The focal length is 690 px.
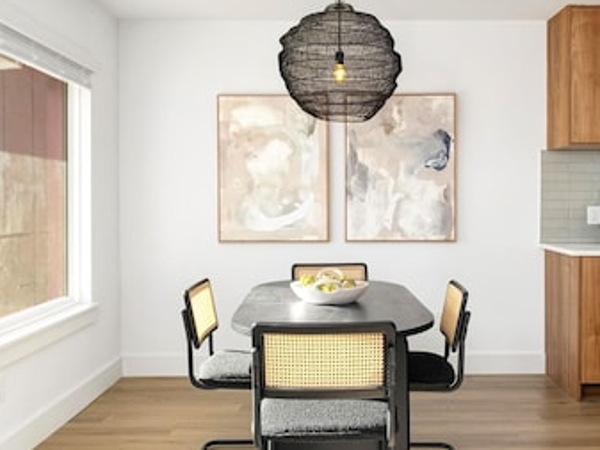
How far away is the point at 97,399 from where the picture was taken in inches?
169

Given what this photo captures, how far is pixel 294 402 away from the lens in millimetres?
2545

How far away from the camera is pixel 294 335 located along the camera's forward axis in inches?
86.1

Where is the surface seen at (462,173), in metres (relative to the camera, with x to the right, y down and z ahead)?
(1.11, -0.35, 4.70)

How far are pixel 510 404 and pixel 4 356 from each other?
273cm

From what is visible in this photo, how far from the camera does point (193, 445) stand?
3.41m

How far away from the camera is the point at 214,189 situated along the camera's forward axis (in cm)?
478

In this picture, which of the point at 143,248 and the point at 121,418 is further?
the point at 143,248

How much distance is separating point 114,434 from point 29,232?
3.78ft

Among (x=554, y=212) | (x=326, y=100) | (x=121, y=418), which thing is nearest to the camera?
(x=326, y=100)

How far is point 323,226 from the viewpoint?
186 inches

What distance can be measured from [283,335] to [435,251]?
2707 millimetres

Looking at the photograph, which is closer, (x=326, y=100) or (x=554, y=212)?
(x=326, y=100)

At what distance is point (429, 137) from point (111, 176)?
2145 mm

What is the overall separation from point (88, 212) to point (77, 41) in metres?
1.01

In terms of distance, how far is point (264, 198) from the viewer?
474 cm

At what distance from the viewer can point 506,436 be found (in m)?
3.47

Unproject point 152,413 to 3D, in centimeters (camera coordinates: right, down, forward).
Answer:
(-83, 106, 396)

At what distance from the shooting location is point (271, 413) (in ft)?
7.87

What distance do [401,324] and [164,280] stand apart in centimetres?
268

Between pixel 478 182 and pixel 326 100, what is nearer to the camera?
pixel 326 100

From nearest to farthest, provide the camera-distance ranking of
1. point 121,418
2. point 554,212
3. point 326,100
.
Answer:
point 326,100, point 121,418, point 554,212

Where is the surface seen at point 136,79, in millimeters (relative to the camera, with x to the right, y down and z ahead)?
(-1110, -994, 4792)
